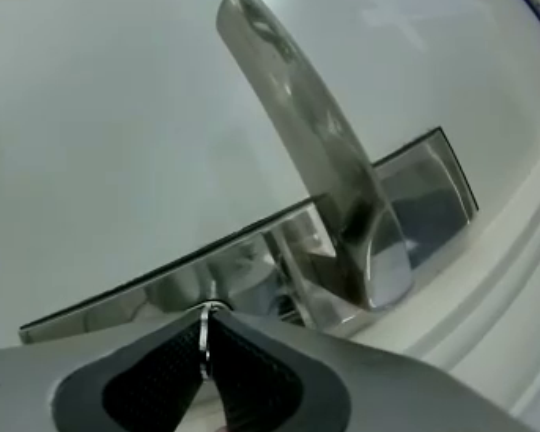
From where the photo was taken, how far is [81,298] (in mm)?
111

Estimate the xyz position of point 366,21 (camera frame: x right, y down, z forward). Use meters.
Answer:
(0.091, -0.159, 0.166)

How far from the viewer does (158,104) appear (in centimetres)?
13.0

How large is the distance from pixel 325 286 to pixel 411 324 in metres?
0.060

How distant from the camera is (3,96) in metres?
0.105

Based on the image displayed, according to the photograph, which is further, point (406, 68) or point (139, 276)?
point (406, 68)

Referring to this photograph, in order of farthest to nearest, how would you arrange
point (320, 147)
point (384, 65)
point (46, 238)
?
1. point (384, 65)
2. point (46, 238)
3. point (320, 147)

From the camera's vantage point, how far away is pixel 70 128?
0.384ft

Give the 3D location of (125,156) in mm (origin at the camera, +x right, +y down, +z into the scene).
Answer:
(-87, -36, 123)

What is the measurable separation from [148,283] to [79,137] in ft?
0.351

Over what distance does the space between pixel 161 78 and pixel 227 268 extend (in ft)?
0.428

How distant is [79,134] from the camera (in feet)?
0.388

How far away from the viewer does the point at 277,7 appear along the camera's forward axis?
0.502 feet

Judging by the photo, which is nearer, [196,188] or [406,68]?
[196,188]

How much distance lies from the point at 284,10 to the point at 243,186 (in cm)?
15.0

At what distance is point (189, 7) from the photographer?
0.140m

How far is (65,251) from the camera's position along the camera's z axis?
0.111 m
